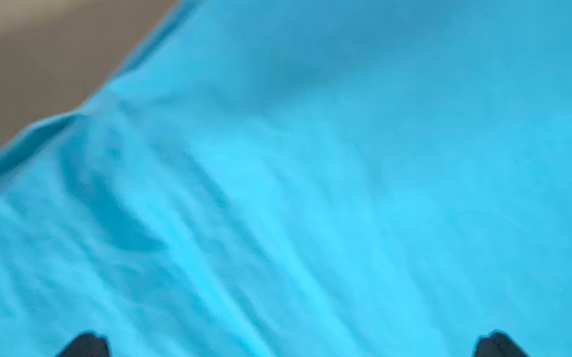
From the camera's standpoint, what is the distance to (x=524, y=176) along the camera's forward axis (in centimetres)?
18.0

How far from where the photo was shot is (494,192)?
180 mm

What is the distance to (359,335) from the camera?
0.20m

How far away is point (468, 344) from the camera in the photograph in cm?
19.4

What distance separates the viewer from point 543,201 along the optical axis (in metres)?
0.18

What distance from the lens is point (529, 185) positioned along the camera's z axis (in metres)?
0.18
